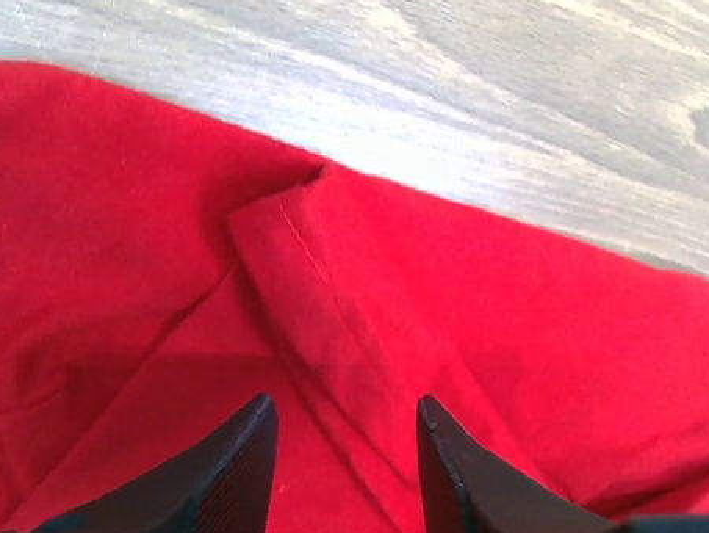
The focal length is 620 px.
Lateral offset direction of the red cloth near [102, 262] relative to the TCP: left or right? left
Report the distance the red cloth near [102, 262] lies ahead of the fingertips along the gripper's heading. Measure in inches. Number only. 0.8
